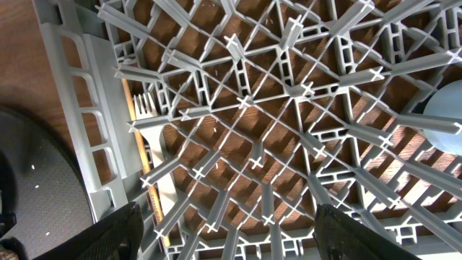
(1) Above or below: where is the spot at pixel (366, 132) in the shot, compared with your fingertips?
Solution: In the shot, the spot at pixel (366, 132) is above the fingertips.
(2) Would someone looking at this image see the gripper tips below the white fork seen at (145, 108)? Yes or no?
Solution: Yes.
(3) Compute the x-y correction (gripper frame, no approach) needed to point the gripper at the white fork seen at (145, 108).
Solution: Move the gripper 104 millimeters to the left and 25 millimeters down.
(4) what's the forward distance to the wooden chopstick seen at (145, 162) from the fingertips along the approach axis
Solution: 180 millimeters along the approach axis.
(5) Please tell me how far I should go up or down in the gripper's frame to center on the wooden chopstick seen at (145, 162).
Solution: You'd move 89 millimeters down.
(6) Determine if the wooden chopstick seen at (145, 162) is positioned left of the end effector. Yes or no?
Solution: Yes
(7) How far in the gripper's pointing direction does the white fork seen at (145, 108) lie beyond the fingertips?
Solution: Close to 200 millimeters.
